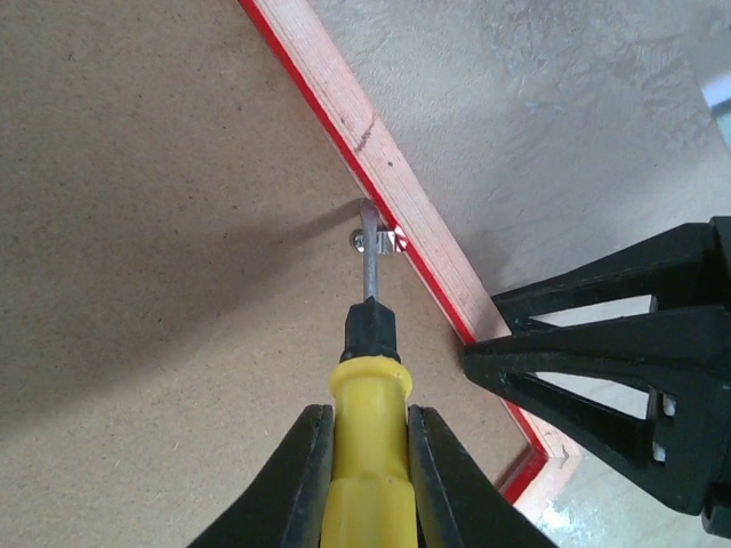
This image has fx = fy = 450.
Prompt: Ranking the backing board seen at (149, 228) and the spot at (458, 103) by distance from the camera, which comes out farther? Use a full sentence.
Response: Between the backing board seen at (149, 228) and the spot at (458, 103), the greater distance from the camera belongs to the spot at (458, 103).

Prompt: Find the depth of the screwdriver seen at (368, 331). Use a full sentence.
Response: The z-distance from the camera to the screwdriver seen at (368, 331) is 10.4 centimetres.

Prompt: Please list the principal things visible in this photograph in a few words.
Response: Screwdriver, small metal clip, brown board, red-edged wooden frame, black grippers

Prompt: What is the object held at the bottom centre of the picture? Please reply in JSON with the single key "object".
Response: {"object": "screwdriver"}

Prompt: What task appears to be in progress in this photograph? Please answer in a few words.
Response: Working on a frame's metal clip with a screwdriver

Prompt: how far between the retaining clip seen at (384, 240) and the spot at (64, 493)
Use a full sentence.
Response: Taking depth into account, the retaining clip seen at (384, 240) and the spot at (64, 493) are 11.6 centimetres apart.

Prompt: Need depth of the retaining clip seen at (384, 240) from the camera. Use a full sentence.
Response: Seen from the camera, the retaining clip seen at (384, 240) lies at a depth of 15.3 centimetres.

